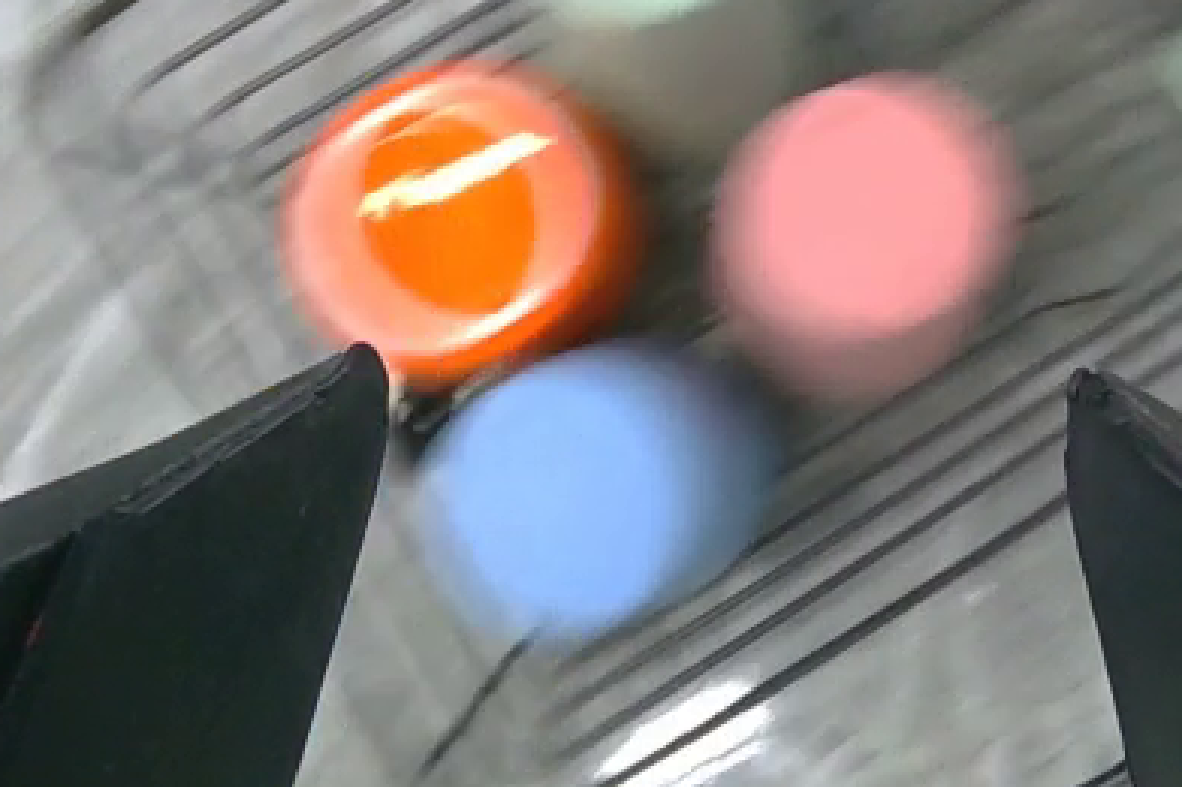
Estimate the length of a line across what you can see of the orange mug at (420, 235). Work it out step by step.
True size ≈ 9.7 cm
Edges: (292, 285), (627, 157)
Size in pixels = sqrt((627 - 292)^2 + (285 - 157)^2) = 359 px
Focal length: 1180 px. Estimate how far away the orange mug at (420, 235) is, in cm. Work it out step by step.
Depth = focal length * true size / size in pixels = 1180 * 9.7 / 359 = 31.9 cm
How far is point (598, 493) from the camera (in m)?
0.265
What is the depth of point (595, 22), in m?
0.284
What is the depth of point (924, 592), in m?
0.416
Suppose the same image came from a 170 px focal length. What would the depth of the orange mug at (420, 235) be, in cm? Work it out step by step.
Depth = focal length * true size / size in pixels = 170 * 9.7 / 359 = 4.6 cm
